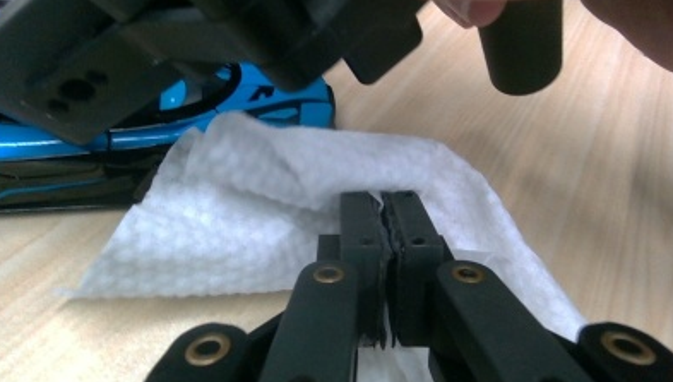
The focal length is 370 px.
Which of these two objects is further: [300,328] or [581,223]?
[581,223]

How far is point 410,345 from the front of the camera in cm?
7.3

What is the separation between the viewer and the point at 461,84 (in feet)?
0.56

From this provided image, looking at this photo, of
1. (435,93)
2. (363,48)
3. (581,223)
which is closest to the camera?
(363,48)

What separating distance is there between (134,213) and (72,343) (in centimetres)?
3.2

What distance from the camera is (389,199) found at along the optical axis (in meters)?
0.09

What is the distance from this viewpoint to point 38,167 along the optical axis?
0.09 metres

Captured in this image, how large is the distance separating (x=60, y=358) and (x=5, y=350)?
0.01 m

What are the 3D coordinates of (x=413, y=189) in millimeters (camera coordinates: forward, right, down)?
(97, 20, 0)

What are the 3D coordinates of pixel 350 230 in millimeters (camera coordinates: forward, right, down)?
(75, 3, 8)

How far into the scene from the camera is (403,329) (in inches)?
2.84

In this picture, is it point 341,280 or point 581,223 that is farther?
point 581,223

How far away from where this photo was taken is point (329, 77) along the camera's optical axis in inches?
5.97

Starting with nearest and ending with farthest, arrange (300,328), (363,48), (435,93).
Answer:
1. (300,328)
2. (363,48)
3. (435,93)

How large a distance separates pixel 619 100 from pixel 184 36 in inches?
8.96

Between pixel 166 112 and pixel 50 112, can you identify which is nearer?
pixel 50 112

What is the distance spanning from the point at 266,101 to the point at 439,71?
0.10 m

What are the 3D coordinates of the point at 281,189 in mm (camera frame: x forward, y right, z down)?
(91, -13, 0)

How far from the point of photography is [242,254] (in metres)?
0.09

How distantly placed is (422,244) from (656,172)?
0.17m

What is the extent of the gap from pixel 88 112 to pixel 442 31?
17.1 cm

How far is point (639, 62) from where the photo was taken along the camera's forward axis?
226 mm

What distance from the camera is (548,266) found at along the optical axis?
12.7cm
